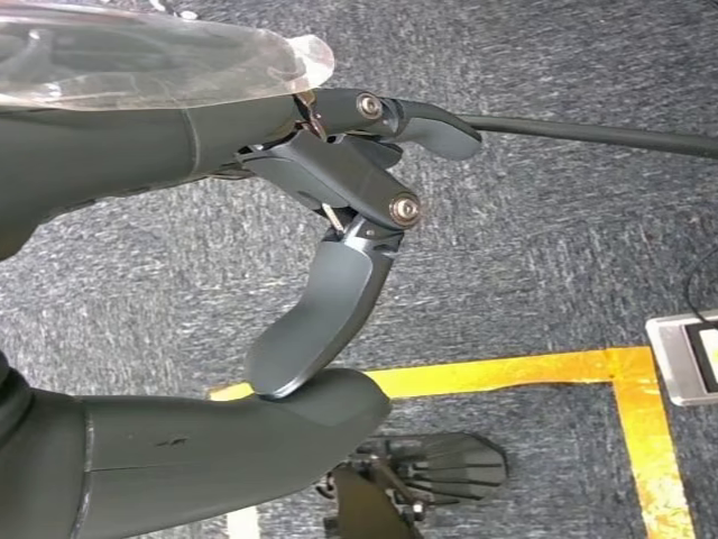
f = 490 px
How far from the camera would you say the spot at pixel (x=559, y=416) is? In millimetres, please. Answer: 596 millimeters
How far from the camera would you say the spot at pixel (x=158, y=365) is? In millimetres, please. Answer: 669 millimeters
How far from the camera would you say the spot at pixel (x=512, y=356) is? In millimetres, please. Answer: 612 millimeters
